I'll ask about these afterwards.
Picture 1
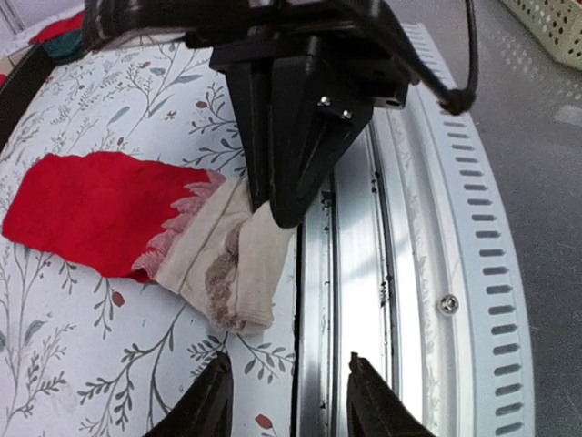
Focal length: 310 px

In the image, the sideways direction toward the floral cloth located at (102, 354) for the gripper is left.
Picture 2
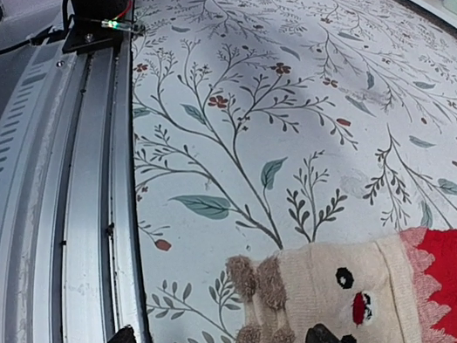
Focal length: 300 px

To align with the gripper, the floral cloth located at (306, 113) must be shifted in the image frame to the left.
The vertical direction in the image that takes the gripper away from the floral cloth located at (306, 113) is down.
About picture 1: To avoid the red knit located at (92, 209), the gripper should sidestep right.
